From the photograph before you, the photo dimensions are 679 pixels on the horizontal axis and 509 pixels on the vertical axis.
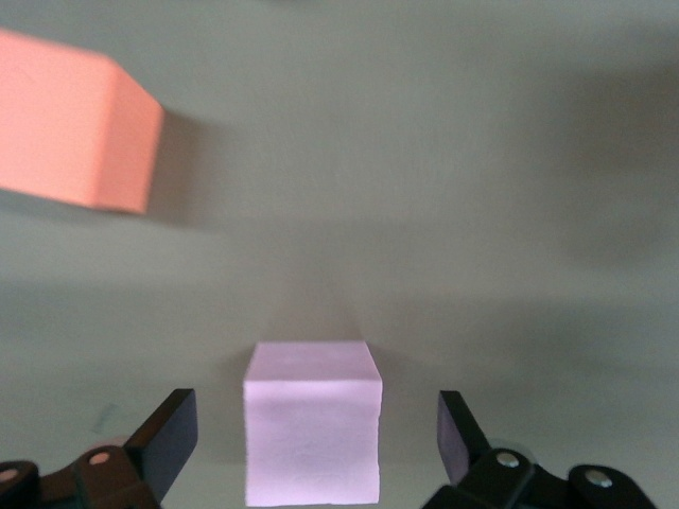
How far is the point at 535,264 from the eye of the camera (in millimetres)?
247

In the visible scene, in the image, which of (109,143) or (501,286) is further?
(501,286)

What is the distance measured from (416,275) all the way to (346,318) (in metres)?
0.048

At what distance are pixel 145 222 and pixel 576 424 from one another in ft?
0.944

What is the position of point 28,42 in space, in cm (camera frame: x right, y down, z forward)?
(-12.3, -8.4, 15.9)

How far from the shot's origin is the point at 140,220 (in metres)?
0.225

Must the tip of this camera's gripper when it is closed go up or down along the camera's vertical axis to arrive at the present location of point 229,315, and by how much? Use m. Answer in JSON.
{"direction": "up", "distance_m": 0.030}

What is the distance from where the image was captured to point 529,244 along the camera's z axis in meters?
0.246

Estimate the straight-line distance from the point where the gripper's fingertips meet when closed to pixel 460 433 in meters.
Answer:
0.064

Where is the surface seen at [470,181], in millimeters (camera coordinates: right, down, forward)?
(74, -45, 239)

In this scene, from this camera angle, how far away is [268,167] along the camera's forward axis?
0.229 meters

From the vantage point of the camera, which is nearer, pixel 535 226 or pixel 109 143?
pixel 109 143

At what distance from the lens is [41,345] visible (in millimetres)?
226

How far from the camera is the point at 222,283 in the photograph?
232 mm

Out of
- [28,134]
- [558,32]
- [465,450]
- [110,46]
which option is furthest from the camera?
[558,32]

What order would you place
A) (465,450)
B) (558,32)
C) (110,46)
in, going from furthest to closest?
(558,32), (110,46), (465,450)

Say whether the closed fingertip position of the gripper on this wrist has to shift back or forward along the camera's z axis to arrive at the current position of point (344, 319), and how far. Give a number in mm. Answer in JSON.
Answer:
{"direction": "forward", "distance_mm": 75}

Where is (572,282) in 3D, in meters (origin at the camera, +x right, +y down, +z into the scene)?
(0.141, 0.014, 0.250)

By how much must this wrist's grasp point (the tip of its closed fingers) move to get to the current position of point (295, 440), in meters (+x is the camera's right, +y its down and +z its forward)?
(-0.011, 0.018, 0.017)

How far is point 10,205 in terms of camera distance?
0.219 metres

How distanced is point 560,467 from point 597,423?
36 mm

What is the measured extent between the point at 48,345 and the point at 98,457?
15.9 cm

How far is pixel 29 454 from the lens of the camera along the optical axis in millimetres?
231

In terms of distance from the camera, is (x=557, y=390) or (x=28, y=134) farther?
(x=557, y=390)

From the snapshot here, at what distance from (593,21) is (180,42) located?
0.772 feet

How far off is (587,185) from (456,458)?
0.643 ft

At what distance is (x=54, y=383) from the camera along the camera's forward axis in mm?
228
